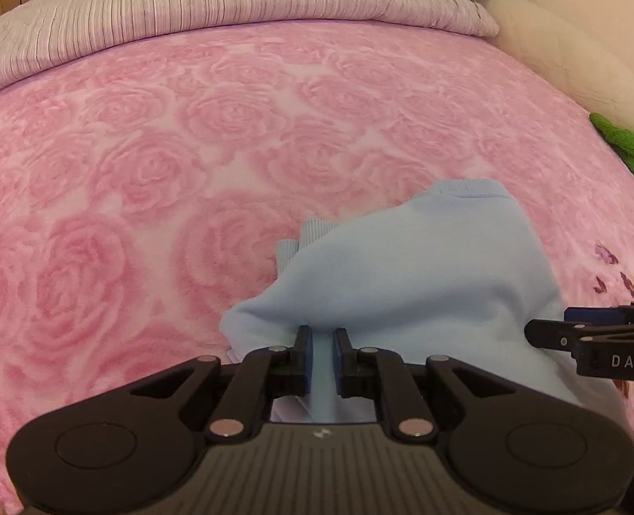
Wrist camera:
From the camera, how far is the pink rose-patterned blanket at (154,175)? Answer in a sentence.
Answer: It's roughly 9.9 inches from the lens.
From the camera, how far is the spot at pixel (569,102)? Answer in a sentence.
Answer: It's roughly 27.2 inches from the lens.
From the camera, how far is the grey striped duvet at (197,20)? Answer in a sentence.
Answer: It's roughly 19.4 inches from the lens.
From the camera, how far is the spot at pixel (472,339)? Answer in a sentence.
Answer: It's roughly 6.5 inches from the lens.
From the camera, how far is the spot at pixel (255,288)? Answer in a sentence.
Answer: It's roughly 7.9 inches from the lens.
